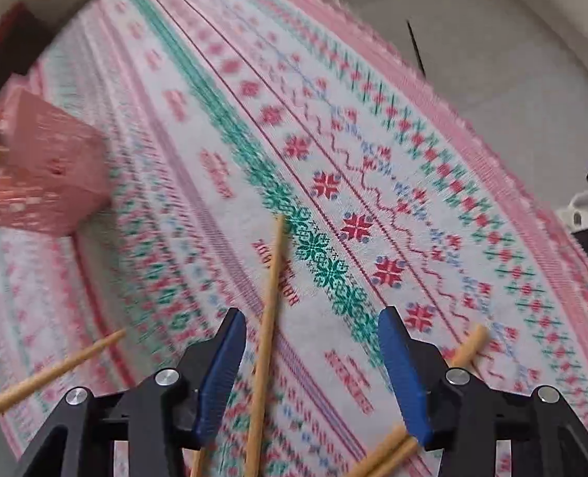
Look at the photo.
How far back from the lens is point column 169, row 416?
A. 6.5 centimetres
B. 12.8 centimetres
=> A. 6.5 centimetres
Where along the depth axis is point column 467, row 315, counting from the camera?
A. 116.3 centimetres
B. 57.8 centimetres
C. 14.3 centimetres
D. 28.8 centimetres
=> C. 14.3 centimetres
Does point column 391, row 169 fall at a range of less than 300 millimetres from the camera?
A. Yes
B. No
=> A. Yes
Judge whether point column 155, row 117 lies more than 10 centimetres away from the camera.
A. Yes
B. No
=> A. Yes
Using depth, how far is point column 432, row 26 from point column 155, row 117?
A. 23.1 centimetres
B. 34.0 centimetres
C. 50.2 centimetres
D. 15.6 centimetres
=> C. 50.2 centimetres
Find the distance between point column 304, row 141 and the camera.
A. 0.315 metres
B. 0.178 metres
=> B. 0.178 metres
